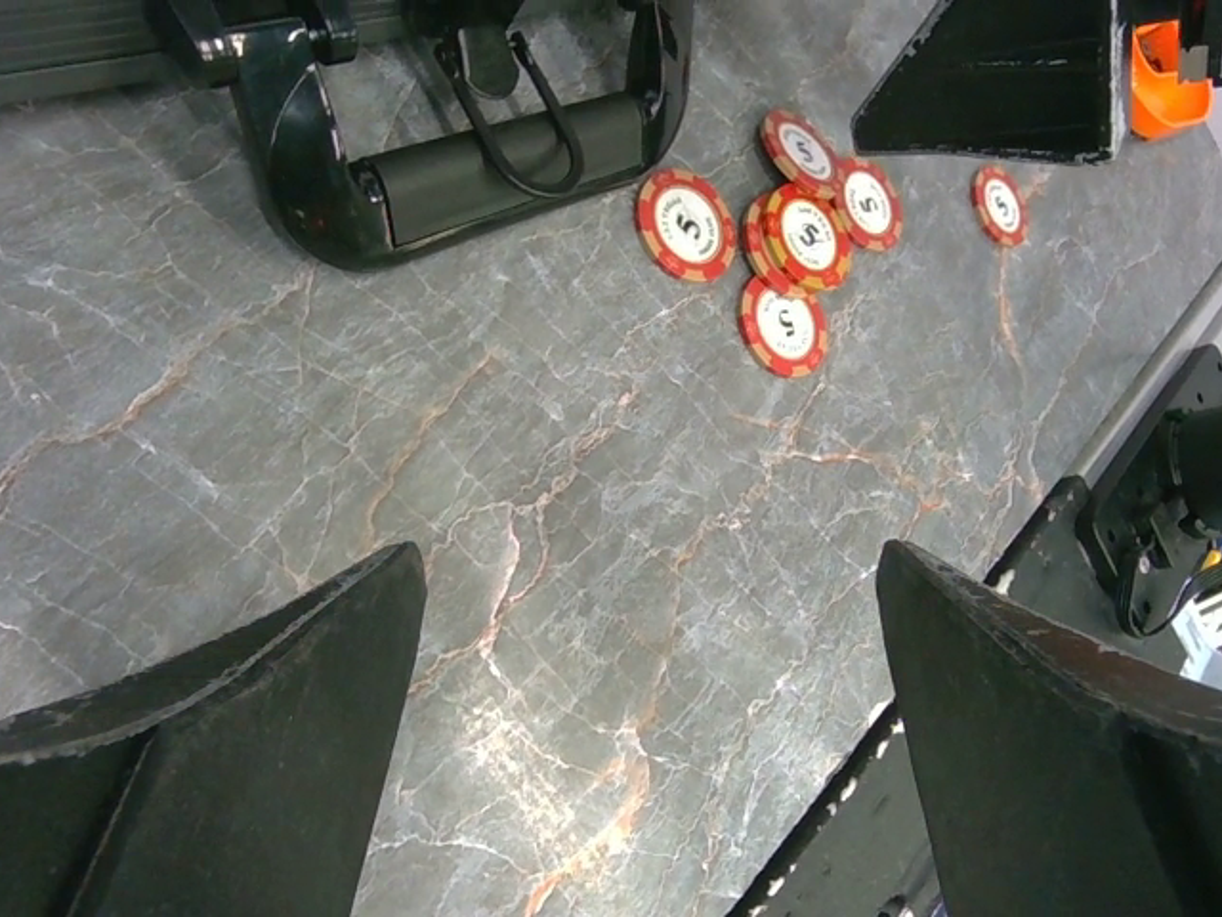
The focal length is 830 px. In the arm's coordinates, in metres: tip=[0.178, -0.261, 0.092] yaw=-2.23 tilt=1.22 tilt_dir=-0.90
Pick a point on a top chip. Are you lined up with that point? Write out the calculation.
Top chip: at (800, 153)
Spot straight below the gripper: (480, 604)
Error right in the picture ≈ 0.115 m
Error up in the picture ≈ 0.174 m
Picture right, in the arm's axes = (cos(yaw), sin(yaw)) = (cos(-2.23), sin(-2.23)) = (-0.612, -0.790)
Picture up, in the arm's axes = (-sin(yaw), cos(yaw)) = (0.790, -0.612)
Move = error right * picture right + error up * picture up = 0.115 * (-0.612, -0.790) + 0.174 * (0.790, -0.612) = (0.067, -0.197) m
Goal = tip + move = (0.178, -0.261) + (0.067, -0.197) = (0.245, -0.458) m
Distance to move = sqrt(0.067^2 + (-0.197)^2) = 0.208 m
Lined up (within 0.02 m)? 0.208 >= 0.02, so no
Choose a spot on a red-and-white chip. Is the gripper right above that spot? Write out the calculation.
Red-and-white chip: at (684, 218)
Spot straight below the gripper: (480, 604)
Error right in the picture ≈ 0.062 m
Error up in the picture ≈ 0.130 m
Picture right, in the arm's axes = (cos(yaw), sin(yaw)) = (cos(-2.23), sin(-2.23)) = (-0.612, -0.790)
Picture up, in the arm's axes = (-sin(yaw), cos(yaw)) = (0.790, -0.612)
Move = error right * picture right + error up * picture up = 0.062 * (-0.612, -0.790) + 0.130 * (0.790, -0.612) = (0.065, -0.129) m
Goal = tip + move = (0.178, -0.261) + (0.065, -0.129) = (0.243, -0.390) m
Distance to move = sqrt(0.065^2 + (-0.129)^2) = 0.144 m
Lined up (within 0.02 m)? 0.144 >= 0.02, so no
